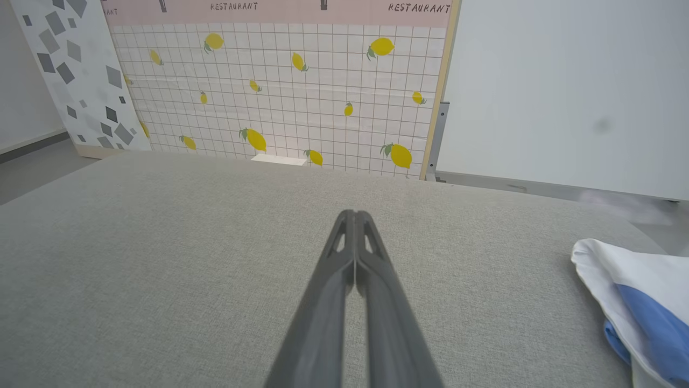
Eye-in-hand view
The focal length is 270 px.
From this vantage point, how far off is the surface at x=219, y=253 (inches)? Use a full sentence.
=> In this image, the depth of the surface at x=219, y=253 is roughly 12 in.
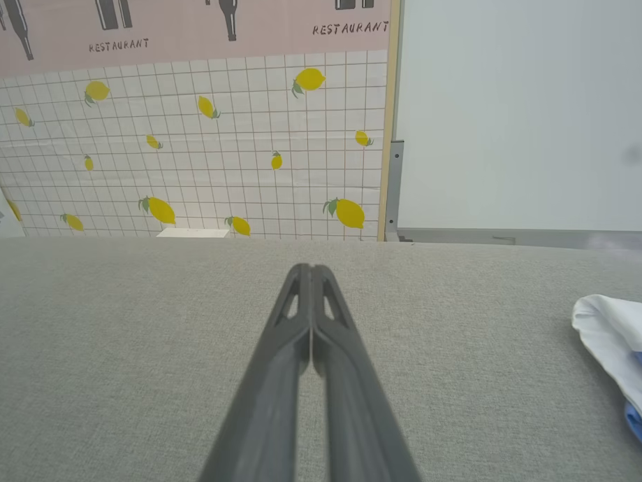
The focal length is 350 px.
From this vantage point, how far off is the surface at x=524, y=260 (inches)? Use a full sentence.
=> In this image, the depth of the surface at x=524, y=260 is roughly 17 in.
